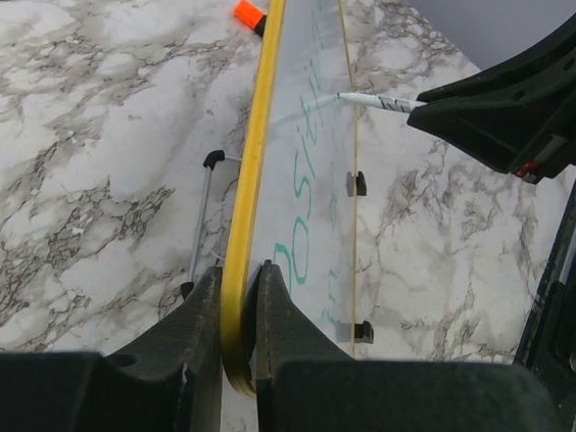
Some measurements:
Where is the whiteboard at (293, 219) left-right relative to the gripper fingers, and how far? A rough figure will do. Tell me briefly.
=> 0.02 m to the right.
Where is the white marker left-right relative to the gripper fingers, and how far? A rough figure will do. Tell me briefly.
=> 0.12 m to the right.
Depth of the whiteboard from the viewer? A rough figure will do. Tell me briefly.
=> 0.19 m, roughly.
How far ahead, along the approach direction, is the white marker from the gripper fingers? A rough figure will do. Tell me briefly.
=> About 0.20 m along the axis.
